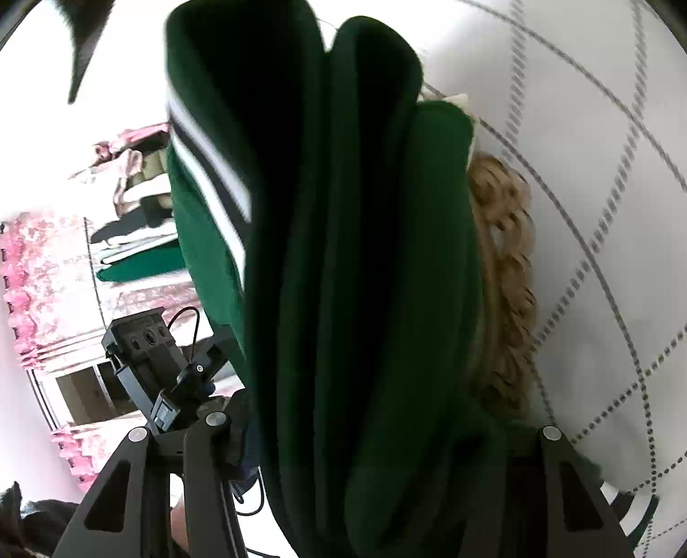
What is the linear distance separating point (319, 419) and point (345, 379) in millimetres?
11

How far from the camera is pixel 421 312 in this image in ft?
0.165

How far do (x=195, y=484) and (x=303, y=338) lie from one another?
4.2 centimetres

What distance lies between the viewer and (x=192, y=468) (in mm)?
47

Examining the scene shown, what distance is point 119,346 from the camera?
222 mm

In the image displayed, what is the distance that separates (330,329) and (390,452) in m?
0.029

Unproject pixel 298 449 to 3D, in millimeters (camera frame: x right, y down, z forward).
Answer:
(-11, 39, 55)

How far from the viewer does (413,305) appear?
5.0cm

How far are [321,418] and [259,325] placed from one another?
23 mm

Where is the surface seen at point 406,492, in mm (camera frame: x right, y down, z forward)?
(14, 48, 48)

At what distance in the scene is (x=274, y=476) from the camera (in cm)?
6.0

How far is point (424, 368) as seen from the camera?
50 mm

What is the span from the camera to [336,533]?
0.053 meters

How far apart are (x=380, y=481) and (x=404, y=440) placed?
12 millimetres

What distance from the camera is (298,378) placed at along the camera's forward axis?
0.176ft

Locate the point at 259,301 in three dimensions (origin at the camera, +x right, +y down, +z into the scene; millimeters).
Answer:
(-17, 4, 55)

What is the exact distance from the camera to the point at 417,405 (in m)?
0.050
